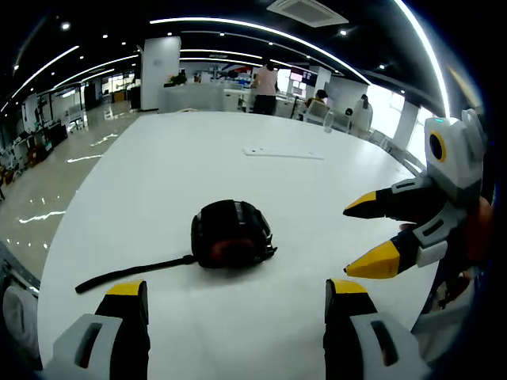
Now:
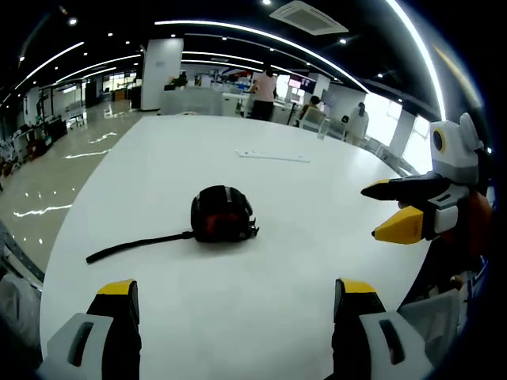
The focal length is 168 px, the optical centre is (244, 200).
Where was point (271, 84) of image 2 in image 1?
[272, 78]
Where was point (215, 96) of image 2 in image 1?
[215, 92]
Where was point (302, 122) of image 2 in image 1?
[306, 115]
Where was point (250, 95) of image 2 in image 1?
[251, 90]
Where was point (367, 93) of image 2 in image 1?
[370, 85]
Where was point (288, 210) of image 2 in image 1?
[306, 218]
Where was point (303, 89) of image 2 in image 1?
[305, 82]
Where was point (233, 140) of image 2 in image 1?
[237, 137]
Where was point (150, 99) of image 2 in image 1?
[149, 98]
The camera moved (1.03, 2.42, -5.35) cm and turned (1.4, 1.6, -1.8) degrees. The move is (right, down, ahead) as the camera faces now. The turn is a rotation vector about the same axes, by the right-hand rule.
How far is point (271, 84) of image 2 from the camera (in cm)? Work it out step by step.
Same point in image 1: (272, 78)
Lens distortion: too large to triangulate
Depth ~ 259.4 cm
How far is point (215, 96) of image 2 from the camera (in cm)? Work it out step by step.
Same point in image 1: (215, 92)
Lens distortion: too large to triangulate
Depth ~ 99.0 cm
